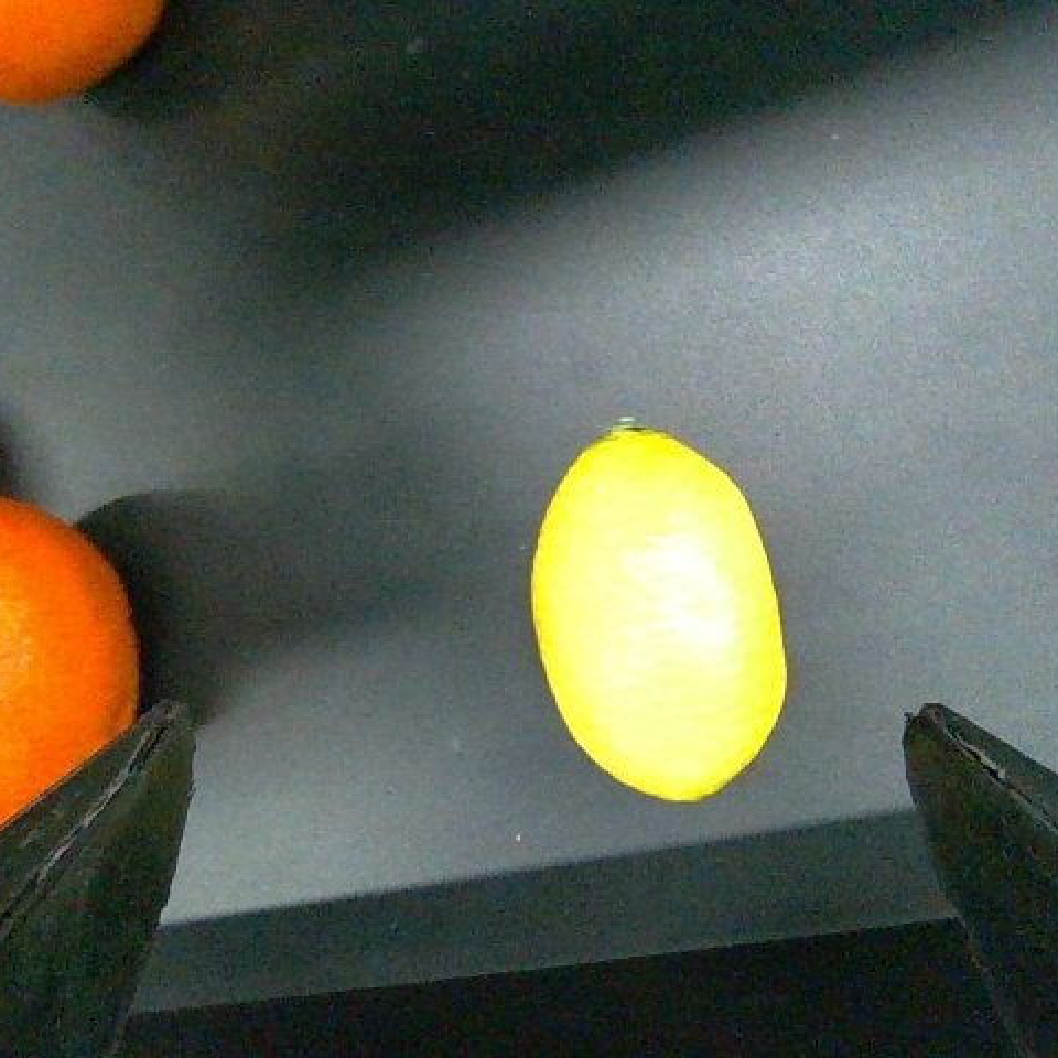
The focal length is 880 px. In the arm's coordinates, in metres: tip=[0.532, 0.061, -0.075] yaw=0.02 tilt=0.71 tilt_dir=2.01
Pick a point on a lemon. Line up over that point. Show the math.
Lemon: at (662, 611)
Going straight down, the gripper lands at: (638, 696)
Offset right in the picture ~ 0.005 m
Offset up in the picture ~ 0.017 m
Picture right, in the arm's axes = (cos(yaw), sin(yaw)) = (cos(0.02), sin(0.02)) = (1.000, 0.020)
Picture up, in the arm's axes = (-sin(yaw), cos(yaw)) = (-0.020, 1.000)
Move = offset right * picture right + offset up * picture up = 0.005 * (1.000, 0.020) + 0.017 * (-0.020, 1.000) = (0.005, 0.017) m
New position = tip + move = (0.532, 0.061) + (0.005, 0.017) = (0.537, 0.078) m
Distance to move = sqrt(0.005**2 + 0.017**2) = 0.018 m
Lined up to begin with (within 0.02 m)? 0.018 < 0.02, so yes
